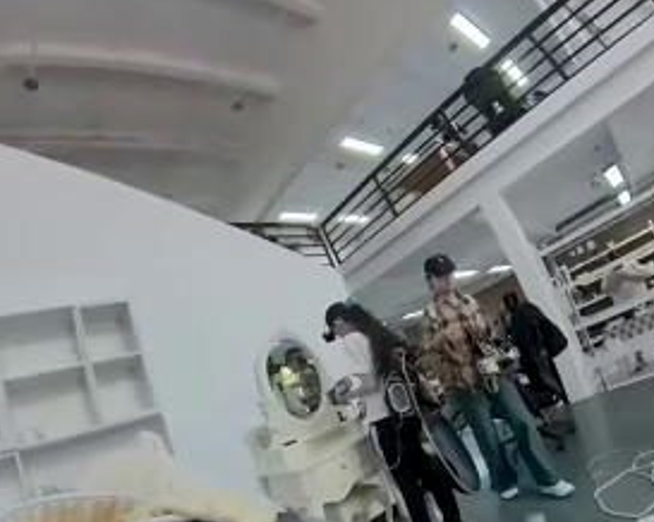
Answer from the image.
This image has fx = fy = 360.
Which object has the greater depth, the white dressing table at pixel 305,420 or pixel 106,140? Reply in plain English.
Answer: Between the white dressing table at pixel 305,420 and pixel 106,140, the greater distance from the camera belongs to pixel 106,140.
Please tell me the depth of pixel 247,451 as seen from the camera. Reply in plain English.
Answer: Pixel 247,451 appears at a camera distance of 1.83 m.
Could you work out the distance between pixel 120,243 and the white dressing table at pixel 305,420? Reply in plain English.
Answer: Pixel 120,243 and the white dressing table at pixel 305,420 sit about 1.61 m from each other.
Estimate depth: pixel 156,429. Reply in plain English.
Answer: Pixel 156,429 lies at roughly 1.51 m from the camera.
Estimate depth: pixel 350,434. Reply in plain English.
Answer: The depth of pixel 350,434 is 2.05 m.
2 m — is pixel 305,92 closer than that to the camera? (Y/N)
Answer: N.
